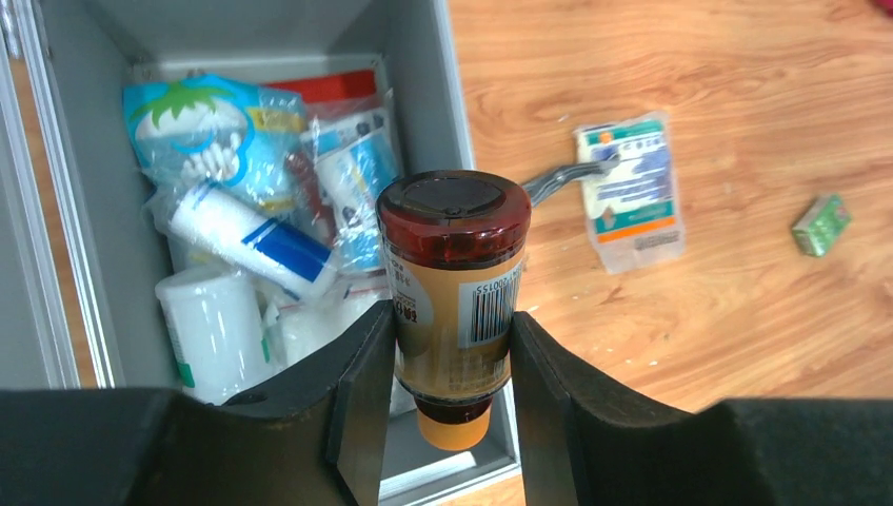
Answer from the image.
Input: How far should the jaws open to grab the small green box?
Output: 0.039 meters.
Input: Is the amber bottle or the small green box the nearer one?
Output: The amber bottle.
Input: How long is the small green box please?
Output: 0.063 meters.
